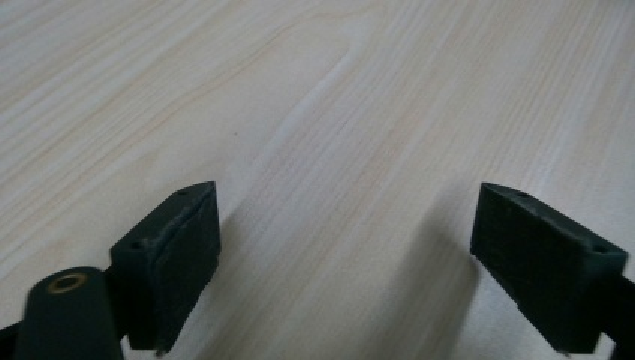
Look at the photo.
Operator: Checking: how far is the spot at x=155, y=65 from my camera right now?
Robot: 132 mm
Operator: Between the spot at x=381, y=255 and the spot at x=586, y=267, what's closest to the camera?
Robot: the spot at x=586, y=267
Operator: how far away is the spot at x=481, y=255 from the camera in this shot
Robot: 97 mm
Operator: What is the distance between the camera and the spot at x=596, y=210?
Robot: 112 mm
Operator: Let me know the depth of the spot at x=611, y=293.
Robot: 61 mm
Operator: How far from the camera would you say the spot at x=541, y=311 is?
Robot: 70 mm
